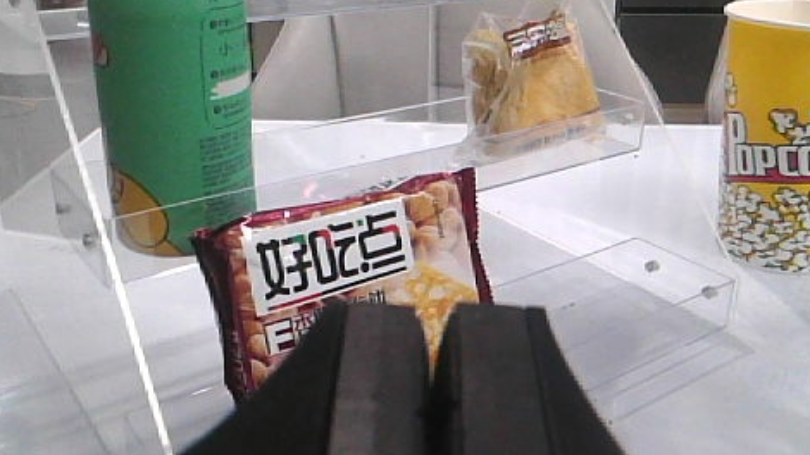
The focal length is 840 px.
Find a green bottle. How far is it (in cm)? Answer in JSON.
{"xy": [168, 37], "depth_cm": 34.6}
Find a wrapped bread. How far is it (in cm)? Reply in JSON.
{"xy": [535, 81], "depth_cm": 49.0}
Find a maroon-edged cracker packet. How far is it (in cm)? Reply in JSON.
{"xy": [347, 273], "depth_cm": 36.8}
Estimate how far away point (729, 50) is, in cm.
58.8
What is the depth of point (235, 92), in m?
0.370
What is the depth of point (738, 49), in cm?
57.2
